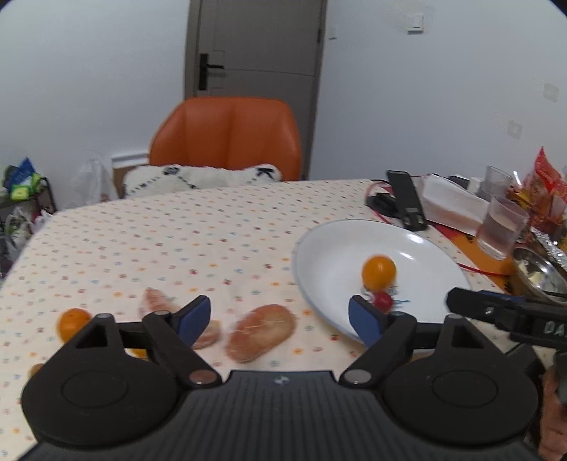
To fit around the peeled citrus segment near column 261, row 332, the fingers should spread 1.5 inches.
